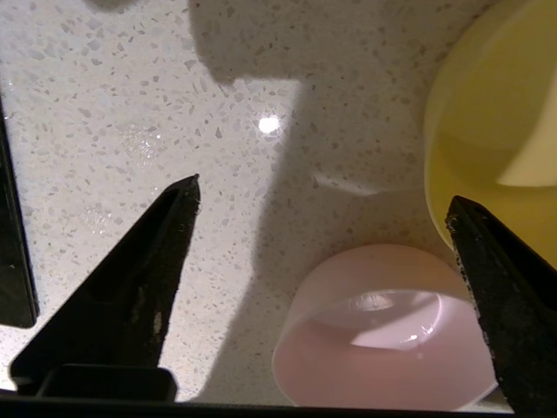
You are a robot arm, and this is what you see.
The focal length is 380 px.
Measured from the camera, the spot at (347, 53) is 6.1 inches away.
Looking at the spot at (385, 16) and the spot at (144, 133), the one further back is the spot at (144, 133).
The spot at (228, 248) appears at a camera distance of 8.5 inches.
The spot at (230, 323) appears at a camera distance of 9.8 inches.
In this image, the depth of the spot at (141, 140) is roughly 7.0 inches.
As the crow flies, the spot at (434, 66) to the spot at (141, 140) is 5.3 inches.
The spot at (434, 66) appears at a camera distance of 6.2 inches.
